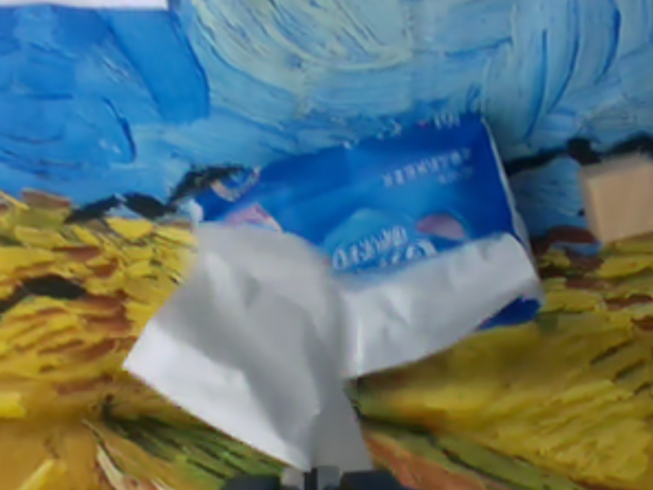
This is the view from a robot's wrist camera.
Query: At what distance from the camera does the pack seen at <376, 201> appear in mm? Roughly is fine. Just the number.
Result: 428
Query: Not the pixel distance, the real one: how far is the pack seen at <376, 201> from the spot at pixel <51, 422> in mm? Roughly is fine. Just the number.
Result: 209
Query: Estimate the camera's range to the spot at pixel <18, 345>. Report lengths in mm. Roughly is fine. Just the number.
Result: 499
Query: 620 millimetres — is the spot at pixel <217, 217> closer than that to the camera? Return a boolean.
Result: true
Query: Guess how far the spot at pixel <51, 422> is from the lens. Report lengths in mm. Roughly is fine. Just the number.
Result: 508
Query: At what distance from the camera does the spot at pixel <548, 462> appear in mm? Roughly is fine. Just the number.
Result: 499
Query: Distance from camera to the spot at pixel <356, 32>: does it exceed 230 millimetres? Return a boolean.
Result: true
